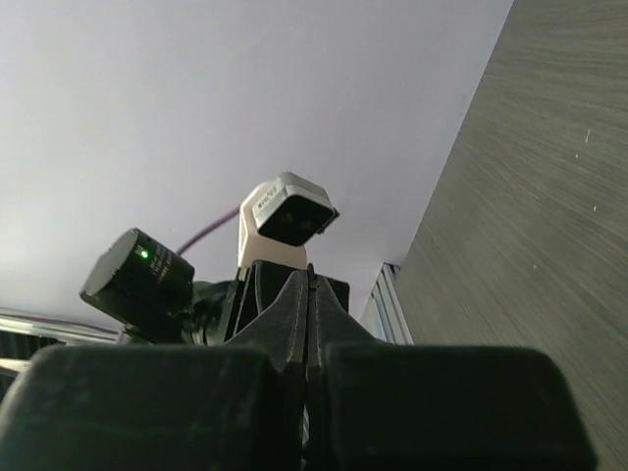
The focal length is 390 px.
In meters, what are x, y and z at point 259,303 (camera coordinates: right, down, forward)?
(-0.031, 0.039, 0.216)

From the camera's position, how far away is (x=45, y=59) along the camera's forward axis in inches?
22.14

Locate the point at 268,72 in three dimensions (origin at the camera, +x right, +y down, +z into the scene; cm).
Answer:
(-7.1, -24.4, 57.4)

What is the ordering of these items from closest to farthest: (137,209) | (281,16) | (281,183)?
(281,183) < (281,16) < (137,209)

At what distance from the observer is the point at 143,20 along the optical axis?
537 millimetres

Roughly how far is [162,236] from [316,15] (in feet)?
1.513

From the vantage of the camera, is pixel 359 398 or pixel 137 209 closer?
pixel 359 398

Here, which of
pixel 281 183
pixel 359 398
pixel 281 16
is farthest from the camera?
pixel 281 16

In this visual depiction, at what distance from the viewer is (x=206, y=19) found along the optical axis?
53.9 cm

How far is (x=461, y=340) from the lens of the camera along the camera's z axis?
0.439 m

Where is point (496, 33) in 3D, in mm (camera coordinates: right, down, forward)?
(248, -276, 522)

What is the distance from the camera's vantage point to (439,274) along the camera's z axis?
0.527 metres

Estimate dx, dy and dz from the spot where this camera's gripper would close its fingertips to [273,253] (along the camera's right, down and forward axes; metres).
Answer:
(-0.024, -0.006, 0.097)

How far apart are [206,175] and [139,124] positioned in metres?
0.129

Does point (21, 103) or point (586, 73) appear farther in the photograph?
point (21, 103)

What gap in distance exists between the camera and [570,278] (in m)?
0.308

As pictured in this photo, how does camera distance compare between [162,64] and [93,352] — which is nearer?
[93,352]

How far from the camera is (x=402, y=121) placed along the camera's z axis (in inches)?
23.91

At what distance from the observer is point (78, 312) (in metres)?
0.802

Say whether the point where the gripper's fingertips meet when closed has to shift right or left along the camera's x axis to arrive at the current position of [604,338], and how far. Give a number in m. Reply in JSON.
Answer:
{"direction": "right", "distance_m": 0.207}

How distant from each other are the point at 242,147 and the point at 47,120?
31.2 centimetres

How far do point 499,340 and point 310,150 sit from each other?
0.401m

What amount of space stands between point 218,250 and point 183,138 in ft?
0.704

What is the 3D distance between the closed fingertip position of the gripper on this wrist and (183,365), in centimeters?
11.6

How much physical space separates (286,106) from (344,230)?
24.2 cm

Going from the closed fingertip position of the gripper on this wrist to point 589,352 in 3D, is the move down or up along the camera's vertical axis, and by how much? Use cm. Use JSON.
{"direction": "down", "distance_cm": 6.8}

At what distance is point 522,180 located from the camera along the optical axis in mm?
393
